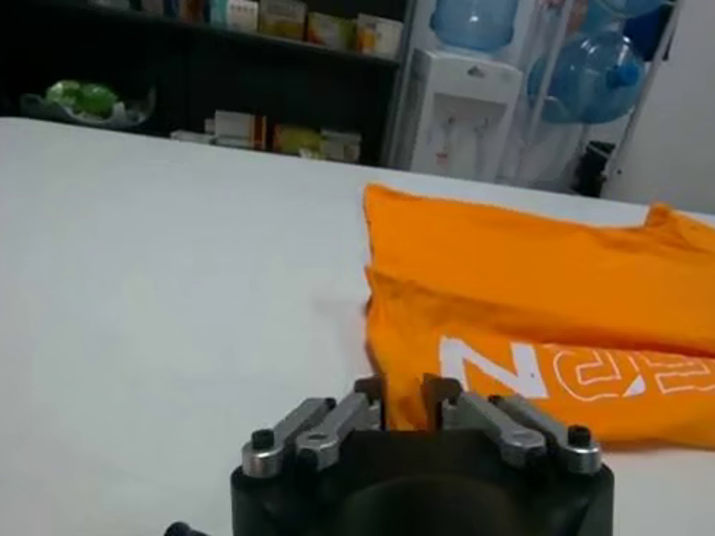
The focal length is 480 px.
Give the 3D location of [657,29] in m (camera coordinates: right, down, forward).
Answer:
(0.935, -0.741, 1.435)

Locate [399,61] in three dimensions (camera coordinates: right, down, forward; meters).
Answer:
(0.132, -0.636, 1.478)

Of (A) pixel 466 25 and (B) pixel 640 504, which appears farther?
(A) pixel 466 25

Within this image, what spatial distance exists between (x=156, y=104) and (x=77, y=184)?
1519 millimetres

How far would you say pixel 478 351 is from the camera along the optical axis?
281 millimetres

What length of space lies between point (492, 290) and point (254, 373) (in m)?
0.191

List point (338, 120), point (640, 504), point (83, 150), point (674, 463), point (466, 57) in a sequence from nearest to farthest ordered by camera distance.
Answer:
point (640, 504)
point (674, 463)
point (83, 150)
point (466, 57)
point (338, 120)

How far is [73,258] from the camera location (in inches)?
12.60

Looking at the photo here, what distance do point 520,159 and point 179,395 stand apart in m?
1.972

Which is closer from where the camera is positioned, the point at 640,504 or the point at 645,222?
the point at 640,504

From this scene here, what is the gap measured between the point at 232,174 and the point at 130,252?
18.6 centimetres

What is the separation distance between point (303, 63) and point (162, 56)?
0.487 meters

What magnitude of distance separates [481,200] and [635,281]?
0.195 metres

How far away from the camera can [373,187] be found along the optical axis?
1.617 feet

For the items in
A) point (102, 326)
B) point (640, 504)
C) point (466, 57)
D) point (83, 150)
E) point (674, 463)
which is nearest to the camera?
point (640, 504)

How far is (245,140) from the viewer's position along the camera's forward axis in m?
1.727

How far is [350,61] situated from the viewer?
1719mm

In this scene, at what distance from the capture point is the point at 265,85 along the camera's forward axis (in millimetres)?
1756

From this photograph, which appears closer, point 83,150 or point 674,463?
point 674,463

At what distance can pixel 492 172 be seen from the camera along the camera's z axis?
158.9cm

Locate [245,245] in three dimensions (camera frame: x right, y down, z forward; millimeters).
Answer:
(-85, -17, 369)

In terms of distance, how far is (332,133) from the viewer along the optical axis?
1752mm

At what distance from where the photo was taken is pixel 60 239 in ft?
1.108
